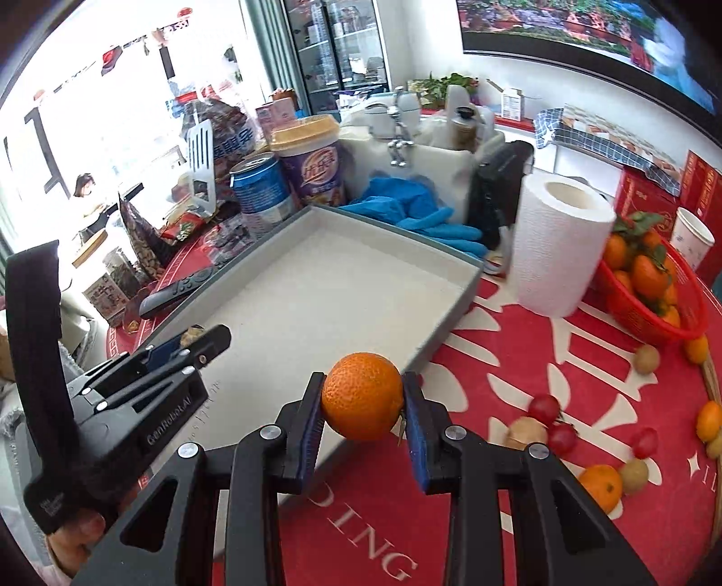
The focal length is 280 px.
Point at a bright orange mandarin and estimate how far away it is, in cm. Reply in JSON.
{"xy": [363, 396], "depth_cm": 9.7}
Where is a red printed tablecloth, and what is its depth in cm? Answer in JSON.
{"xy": [519, 383], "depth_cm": 17.0}
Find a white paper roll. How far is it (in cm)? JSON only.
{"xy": [560, 244], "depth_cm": 15.2}
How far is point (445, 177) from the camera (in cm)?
23.4
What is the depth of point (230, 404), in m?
0.191
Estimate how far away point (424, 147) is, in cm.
22.7
